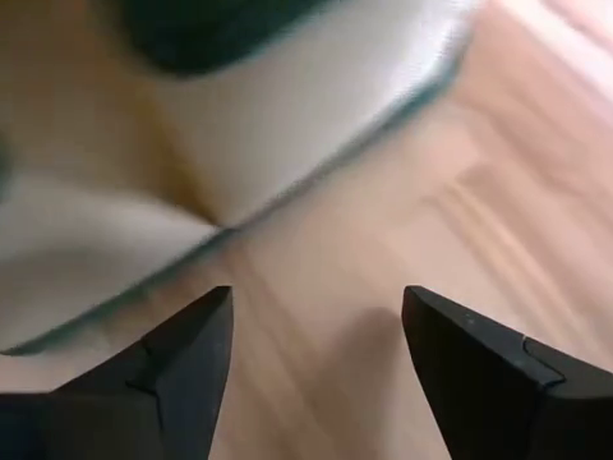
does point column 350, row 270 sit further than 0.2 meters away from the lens Nope.
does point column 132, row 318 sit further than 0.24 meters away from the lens Nope.
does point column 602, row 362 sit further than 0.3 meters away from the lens Nope.
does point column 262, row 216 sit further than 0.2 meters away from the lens Nope.
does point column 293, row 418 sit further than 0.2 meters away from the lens Nope.
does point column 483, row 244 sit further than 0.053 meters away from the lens Yep.
